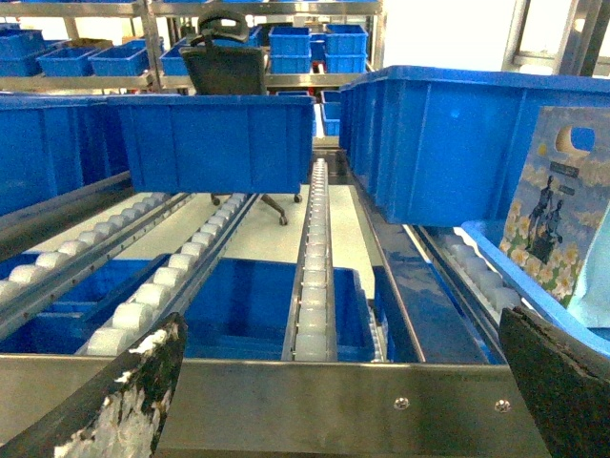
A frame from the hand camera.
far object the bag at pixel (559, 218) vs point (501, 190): point (501, 190)
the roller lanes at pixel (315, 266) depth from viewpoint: 400 mm
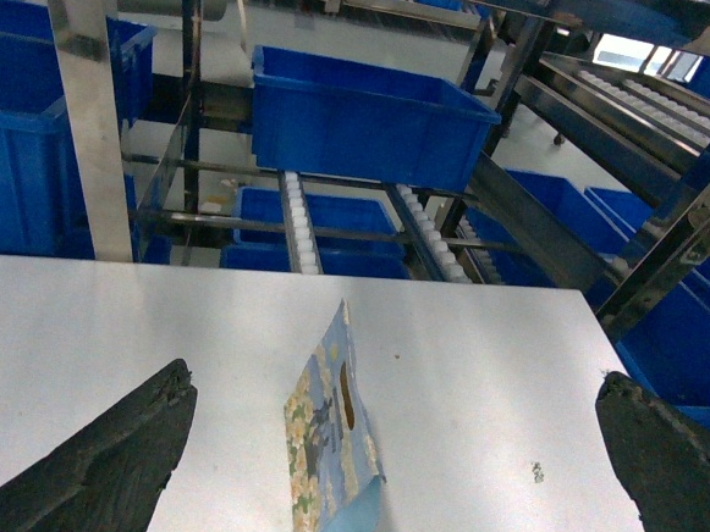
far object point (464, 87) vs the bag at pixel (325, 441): point (464, 87)
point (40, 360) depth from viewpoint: 413 mm
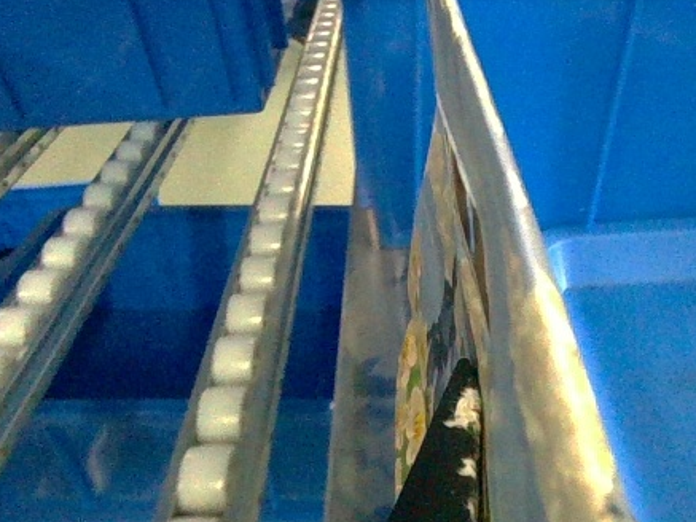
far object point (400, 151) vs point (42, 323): point (42, 323)
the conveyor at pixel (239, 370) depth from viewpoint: 357 mm
